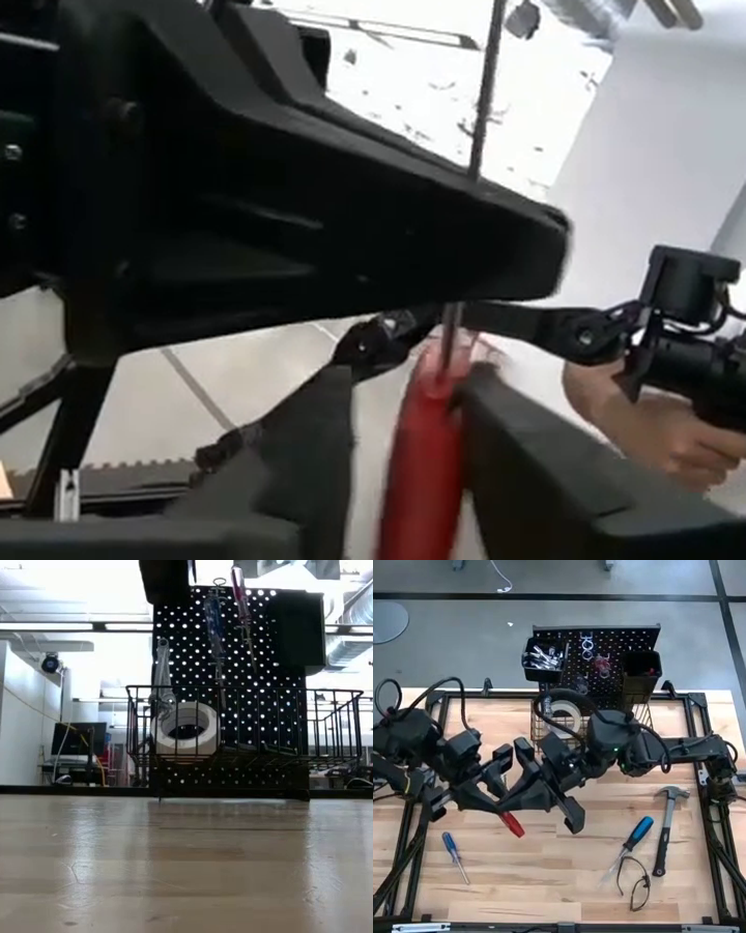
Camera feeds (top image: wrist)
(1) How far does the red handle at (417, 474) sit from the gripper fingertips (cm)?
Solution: 1.6 cm.
